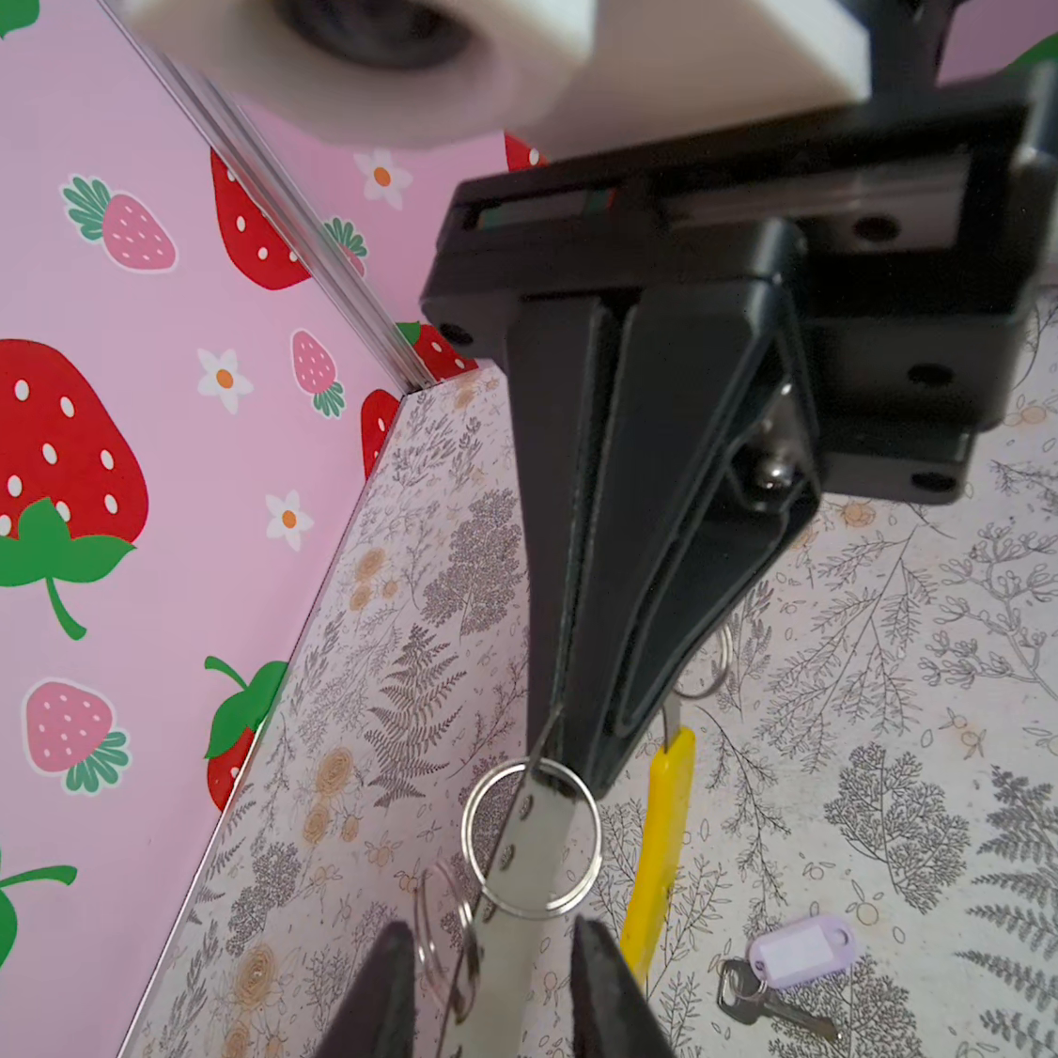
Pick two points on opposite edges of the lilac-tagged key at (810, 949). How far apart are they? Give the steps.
Physical size ≈ 4.9 cm
Edge pixels: (753, 968), (853, 935)
Size in the image = √((853 - 753)² + (968 - 935)²) = 105 px
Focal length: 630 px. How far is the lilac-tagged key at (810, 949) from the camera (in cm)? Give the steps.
Depth = focal length · physical size / size in the image = 630 · 4.9 / 105 = 29.4 cm
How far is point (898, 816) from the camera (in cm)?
31.1
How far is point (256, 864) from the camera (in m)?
0.530
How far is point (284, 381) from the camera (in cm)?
71.4
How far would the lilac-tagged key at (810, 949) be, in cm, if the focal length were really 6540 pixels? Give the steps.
Depth = focal length · physical size / size in the image = 6540 · 4.9 / 105 = 305.2 cm
